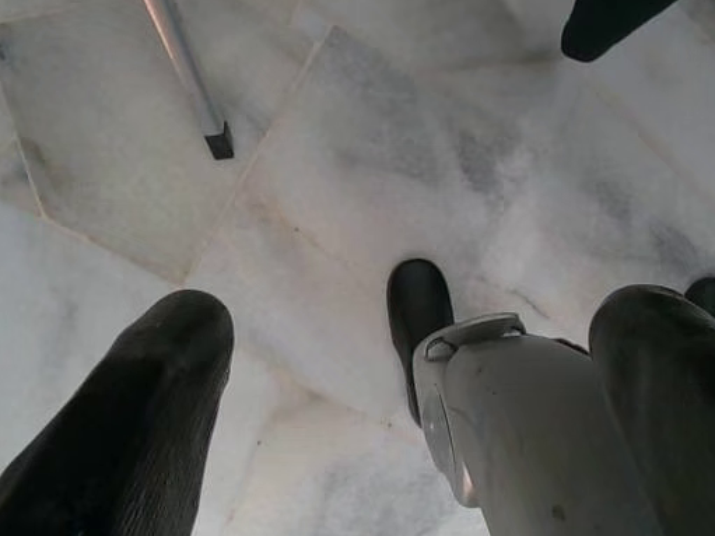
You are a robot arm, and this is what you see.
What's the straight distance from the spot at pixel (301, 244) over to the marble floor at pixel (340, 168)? Looks like 0.090 m.
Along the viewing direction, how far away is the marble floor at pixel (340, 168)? Close to 0.607 m.
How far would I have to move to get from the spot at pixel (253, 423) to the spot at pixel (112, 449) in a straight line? It's about 0.590 m.
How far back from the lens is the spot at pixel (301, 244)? I'd estimate 0.612 m.
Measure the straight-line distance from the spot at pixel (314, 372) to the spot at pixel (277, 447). Around 0.094 m, point to point.
